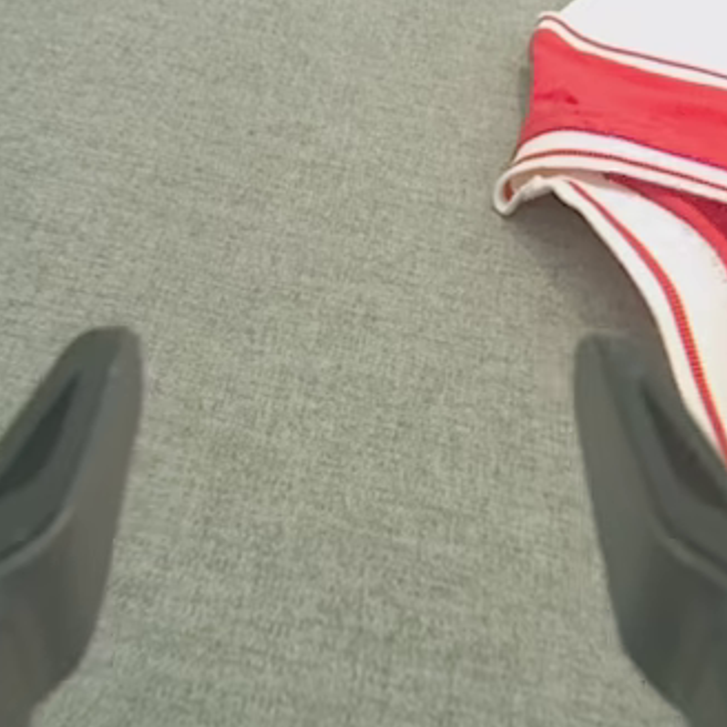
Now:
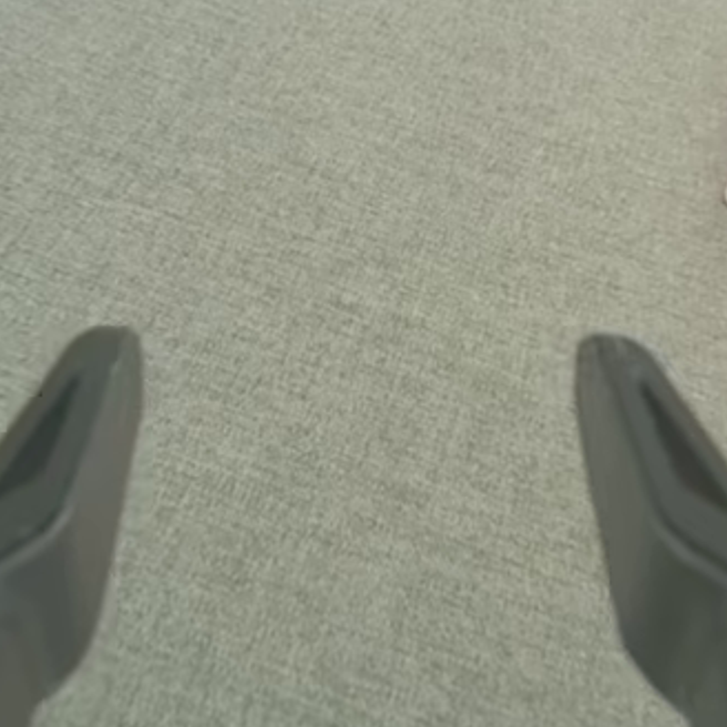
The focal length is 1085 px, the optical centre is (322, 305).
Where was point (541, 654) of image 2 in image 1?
out of view
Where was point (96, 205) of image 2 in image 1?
out of view
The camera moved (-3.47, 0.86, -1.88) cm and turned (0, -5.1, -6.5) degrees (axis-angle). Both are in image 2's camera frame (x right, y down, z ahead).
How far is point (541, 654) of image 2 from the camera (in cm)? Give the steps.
Same point in image 1: out of view, so can't triangulate
Depth ≈ 17.7 cm
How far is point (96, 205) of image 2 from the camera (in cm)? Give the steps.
Same point in image 1: out of view, so can't triangulate
Depth ≈ 22.9 cm
